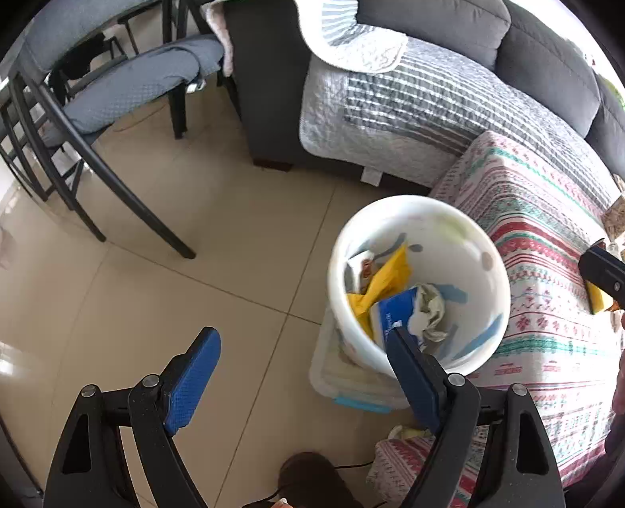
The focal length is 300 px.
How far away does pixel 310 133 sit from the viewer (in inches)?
20.01

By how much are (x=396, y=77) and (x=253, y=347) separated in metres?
0.599

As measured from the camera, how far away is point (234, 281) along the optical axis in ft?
1.734

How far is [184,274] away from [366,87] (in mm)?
570

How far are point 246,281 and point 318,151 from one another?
34.2cm

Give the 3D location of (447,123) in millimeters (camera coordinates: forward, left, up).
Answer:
(383, -268, 262)

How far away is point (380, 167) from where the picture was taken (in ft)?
1.740

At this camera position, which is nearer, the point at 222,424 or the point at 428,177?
the point at 222,424

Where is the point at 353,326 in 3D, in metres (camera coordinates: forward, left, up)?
(0.183, -0.032, -0.056)

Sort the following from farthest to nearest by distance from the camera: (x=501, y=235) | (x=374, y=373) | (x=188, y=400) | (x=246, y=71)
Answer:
(x=246, y=71) → (x=374, y=373) → (x=501, y=235) → (x=188, y=400)

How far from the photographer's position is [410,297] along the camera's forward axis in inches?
10.49

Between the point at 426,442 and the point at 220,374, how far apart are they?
403 millimetres

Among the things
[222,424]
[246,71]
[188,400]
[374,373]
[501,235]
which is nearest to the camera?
[188,400]

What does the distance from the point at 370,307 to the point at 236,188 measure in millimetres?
554

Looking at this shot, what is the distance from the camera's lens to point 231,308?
19.57 inches

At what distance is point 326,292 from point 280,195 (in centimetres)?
30.1

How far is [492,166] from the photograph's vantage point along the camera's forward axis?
29.8 centimetres

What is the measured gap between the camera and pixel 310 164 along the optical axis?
0.635 meters

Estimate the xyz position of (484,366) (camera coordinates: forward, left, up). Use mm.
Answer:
(213, -204, -128)

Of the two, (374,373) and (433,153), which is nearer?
(374,373)

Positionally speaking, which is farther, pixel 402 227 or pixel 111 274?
pixel 111 274

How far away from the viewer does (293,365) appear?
0.443m

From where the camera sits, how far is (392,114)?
415 millimetres
